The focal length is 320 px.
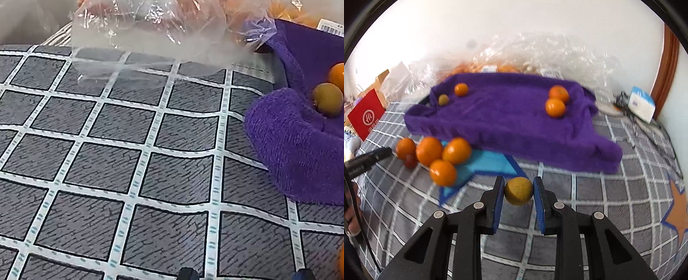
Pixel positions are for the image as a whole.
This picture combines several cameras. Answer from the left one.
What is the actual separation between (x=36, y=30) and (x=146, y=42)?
0.876 feet

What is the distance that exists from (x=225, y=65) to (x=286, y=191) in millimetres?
137

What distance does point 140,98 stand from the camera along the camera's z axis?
0.726ft

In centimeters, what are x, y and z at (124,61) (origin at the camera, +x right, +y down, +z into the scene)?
(-3.9, -6.3, 24.7)

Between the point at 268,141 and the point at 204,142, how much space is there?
43 millimetres

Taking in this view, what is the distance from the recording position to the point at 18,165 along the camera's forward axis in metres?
0.169

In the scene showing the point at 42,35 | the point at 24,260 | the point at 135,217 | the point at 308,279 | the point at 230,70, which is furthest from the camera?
the point at 42,35

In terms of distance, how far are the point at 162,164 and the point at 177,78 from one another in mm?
88

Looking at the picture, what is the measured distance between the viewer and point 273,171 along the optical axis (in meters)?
0.158

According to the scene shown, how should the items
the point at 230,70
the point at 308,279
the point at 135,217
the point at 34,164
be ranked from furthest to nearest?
the point at 230,70 → the point at 34,164 → the point at 135,217 → the point at 308,279

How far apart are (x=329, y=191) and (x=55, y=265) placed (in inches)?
5.51

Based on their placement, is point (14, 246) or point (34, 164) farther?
point (34, 164)

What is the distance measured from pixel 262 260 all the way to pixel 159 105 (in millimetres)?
128

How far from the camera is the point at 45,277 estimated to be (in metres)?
0.119

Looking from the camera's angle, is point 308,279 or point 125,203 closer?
point 308,279

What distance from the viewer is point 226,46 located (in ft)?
0.879

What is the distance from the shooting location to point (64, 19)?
0.509 meters

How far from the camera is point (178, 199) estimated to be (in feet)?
0.505

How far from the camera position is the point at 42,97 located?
0.713 feet

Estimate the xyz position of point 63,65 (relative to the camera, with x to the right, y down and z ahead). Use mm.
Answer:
(-88, -61, 240)

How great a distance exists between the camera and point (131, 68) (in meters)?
0.242

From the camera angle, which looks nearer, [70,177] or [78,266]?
[78,266]

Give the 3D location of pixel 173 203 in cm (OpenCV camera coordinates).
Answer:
(0.0, 3.1, 15.2)
